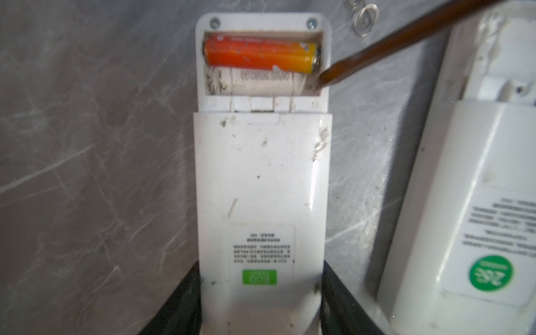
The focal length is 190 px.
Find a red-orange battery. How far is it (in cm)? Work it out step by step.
Position in the image: (233, 51)
Opposite edges: (203, 49), (318, 58)
Size in the image = sqrt((318 - 203)^2 + (58 - 49)^2) = 115 px
Actual size ≈ 4.5 cm
Distance = focal length * actual size / size in the image = 190 * 4.5 / 115 = 7.4 cm
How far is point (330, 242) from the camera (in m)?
0.096
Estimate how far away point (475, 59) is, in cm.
6.6
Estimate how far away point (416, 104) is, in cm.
8.1
